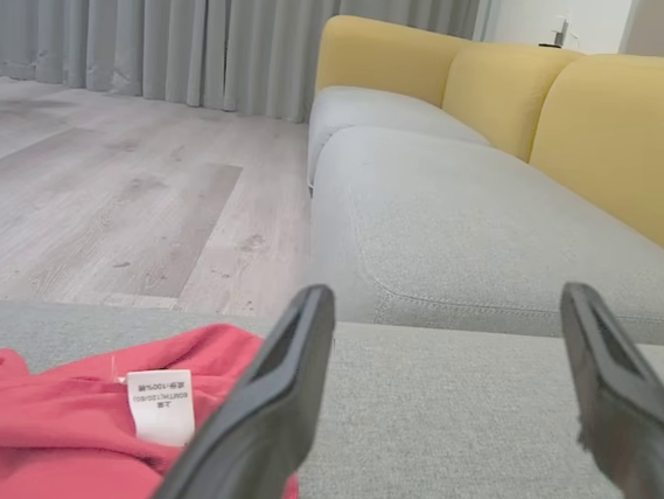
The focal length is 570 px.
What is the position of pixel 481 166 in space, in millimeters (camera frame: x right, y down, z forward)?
(322, -180, 1201)

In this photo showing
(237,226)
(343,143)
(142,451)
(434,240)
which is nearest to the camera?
(142,451)

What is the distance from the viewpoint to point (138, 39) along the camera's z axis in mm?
3435

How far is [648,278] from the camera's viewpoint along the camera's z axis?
689mm

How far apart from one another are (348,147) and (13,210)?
889mm

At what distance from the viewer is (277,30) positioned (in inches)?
135.66

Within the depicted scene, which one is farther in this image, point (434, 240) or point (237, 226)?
point (237, 226)

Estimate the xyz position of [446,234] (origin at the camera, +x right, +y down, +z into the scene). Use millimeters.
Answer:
(148, -20, 729)

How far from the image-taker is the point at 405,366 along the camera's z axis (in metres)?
0.38

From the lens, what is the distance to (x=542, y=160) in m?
1.53

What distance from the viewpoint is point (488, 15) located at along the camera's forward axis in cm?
317.2

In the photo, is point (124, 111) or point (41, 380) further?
point (124, 111)

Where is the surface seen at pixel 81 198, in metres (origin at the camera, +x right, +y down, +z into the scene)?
(-0.691, -0.143, 1.761)

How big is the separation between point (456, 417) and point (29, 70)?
3.73 m

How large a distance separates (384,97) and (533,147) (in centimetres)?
86.7

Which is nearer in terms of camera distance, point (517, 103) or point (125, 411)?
point (125, 411)

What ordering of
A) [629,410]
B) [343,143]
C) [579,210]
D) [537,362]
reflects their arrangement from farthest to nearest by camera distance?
[343,143] → [579,210] → [537,362] → [629,410]

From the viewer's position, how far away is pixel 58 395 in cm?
26.7

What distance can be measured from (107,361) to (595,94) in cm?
129.8

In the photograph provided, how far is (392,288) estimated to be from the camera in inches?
24.67

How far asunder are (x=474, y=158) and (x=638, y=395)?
126.1 cm

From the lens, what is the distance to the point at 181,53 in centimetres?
345.5

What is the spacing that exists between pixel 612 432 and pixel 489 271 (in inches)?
23.48
